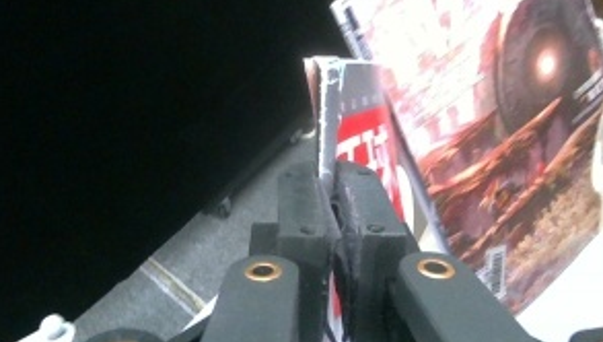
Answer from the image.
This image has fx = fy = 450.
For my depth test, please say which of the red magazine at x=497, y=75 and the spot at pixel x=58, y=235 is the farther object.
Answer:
The spot at pixel x=58, y=235.
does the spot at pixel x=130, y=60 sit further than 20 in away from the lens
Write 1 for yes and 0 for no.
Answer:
1
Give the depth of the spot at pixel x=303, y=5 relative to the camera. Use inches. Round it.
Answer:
57 in.
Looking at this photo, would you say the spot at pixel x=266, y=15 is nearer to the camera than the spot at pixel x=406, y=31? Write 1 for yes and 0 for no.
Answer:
0
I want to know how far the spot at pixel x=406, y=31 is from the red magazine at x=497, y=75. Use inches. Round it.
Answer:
3 in.
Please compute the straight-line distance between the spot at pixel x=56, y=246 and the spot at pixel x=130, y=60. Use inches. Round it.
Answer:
20 in.
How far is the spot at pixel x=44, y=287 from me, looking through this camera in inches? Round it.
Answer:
44 in.
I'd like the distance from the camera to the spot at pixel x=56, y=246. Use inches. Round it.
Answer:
44 in.
